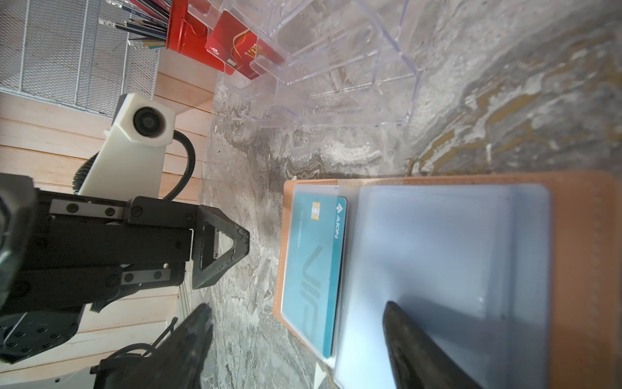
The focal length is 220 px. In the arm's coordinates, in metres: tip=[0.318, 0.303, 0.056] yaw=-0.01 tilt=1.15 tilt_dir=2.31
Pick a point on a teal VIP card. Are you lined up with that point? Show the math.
Teal VIP card: at (318, 211)
Where the gripper would land if lowered straight down: (358, 306)
Offset right in the image: about -0.026 m
Offset up in the image: about 0.051 m
Image right, in the arm's axes = (cos(yaw), sin(yaw)) = (cos(-0.01), sin(-0.01)) = (1.000, -0.010)
Image up, in the arm's axes = (-sin(yaw), cos(yaw)) = (0.010, 1.000)
Move = offset right * image right + offset up * image up = -0.026 * (1.000, -0.010) + 0.051 * (0.010, 1.000) = (-0.025, 0.051) m
New position = tip + move = (0.318, 0.303) + (-0.025, 0.051) = (0.293, 0.354) m
Length of the move = sqrt((-0.025)^2 + 0.051^2) = 0.057 m
Lined up (within 0.02 m)? 0.057 >= 0.02, so no
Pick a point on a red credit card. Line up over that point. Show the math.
Red credit card: at (232, 41)
Where the gripper would land if lowered straight down: (358, 306)
Offset right in the image: about -0.071 m
Offset up in the image: about 0.191 m
Image right, in the arm's axes = (cos(yaw), sin(yaw)) = (cos(-0.01), sin(-0.01)) = (1.000, -0.010)
Image up, in the arm's axes = (-sin(yaw), cos(yaw)) = (0.010, 1.000)
Move = offset right * image right + offset up * image up = -0.071 * (1.000, -0.010) + 0.191 * (0.010, 1.000) = (-0.069, 0.192) m
New position = tip + move = (0.318, 0.303) + (-0.069, 0.192) = (0.249, 0.495) m
Length of the move = sqrt((-0.069)^2 + 0.192^2) = 0.204 m
Lined up before moving (within 0.02 m)? 0.204 >= 0.02, so no
